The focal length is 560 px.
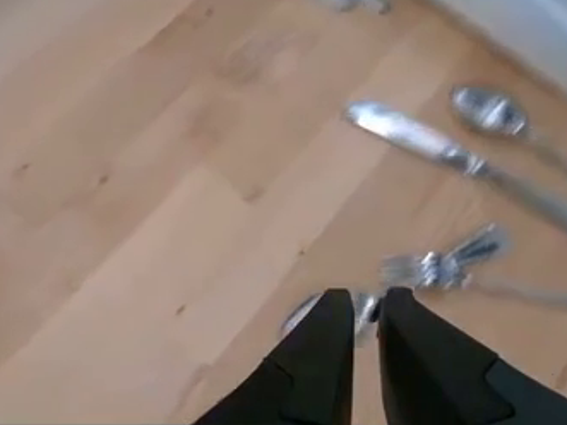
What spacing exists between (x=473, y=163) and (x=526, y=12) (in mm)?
149

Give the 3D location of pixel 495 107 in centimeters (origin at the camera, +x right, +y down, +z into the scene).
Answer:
(16.5, -8.2, 42.5)

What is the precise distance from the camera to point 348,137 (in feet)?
1.331

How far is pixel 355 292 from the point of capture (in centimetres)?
36.4

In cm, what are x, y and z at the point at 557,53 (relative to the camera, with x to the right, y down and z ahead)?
(20.8, -12.0, 41.1)

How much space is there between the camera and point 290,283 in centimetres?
36.2

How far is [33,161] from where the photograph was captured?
0.370m

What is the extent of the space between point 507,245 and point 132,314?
260 millimetres

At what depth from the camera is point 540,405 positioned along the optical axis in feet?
0.201

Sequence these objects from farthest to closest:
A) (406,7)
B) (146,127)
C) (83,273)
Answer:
(406,7)
(146,127)
(83,273)

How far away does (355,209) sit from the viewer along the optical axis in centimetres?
38.6

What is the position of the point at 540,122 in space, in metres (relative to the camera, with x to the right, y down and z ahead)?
(0.205, -0.071, 0.432)

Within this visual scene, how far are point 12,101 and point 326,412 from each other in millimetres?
384

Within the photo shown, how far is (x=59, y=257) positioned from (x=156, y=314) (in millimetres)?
70

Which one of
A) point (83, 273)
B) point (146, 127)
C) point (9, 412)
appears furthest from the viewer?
point (146, 127)

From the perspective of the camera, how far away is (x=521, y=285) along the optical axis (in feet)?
1.249

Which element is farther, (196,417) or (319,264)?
(319,264)

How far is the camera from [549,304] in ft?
1.241

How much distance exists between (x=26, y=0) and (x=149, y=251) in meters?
0.212

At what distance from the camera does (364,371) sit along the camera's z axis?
0.347 metres

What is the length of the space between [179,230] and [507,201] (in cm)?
23.8

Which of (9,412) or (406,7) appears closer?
(9,412)

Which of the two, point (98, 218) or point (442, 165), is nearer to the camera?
point (98, 218)
